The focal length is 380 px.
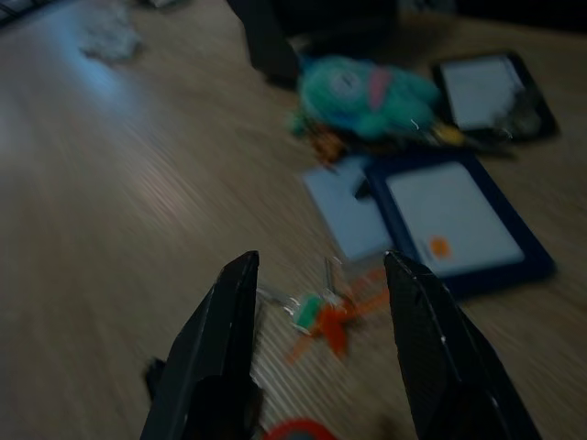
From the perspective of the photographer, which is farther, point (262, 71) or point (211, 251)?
point (262, 71)

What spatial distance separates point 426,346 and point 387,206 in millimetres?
152

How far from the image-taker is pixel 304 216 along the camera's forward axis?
244 mm

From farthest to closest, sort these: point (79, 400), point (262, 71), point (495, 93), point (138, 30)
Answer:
point (138, 30) > point (262, 71) > point (495, 93) > point (79, 400)

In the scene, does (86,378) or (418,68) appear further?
(418,68)

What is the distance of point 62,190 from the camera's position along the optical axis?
0.341 meters

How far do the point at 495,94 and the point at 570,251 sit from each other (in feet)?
0.437

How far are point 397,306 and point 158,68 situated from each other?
47.3 cm

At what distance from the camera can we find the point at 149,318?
0.225 meters

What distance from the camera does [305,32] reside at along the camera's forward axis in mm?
333

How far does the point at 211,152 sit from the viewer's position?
0.319m

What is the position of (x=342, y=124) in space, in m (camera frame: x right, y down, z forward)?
(0.030, -0.064, 0.259)

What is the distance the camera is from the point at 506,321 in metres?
0.170

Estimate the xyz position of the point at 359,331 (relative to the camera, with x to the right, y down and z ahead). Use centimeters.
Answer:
(3.0, 5.7, 18.6)

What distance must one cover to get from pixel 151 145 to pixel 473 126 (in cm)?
27.7

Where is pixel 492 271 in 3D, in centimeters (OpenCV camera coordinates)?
(9.6, 2.7, 18.5)

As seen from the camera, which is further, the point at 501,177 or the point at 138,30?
the point at 138,30

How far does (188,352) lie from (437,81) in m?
0.287

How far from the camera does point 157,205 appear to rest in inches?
11.47

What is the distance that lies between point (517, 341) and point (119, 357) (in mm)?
207

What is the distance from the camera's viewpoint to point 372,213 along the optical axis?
0.758 ft

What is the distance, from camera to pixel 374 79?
25.8 centimetres

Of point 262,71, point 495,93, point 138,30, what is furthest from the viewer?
point 138,30
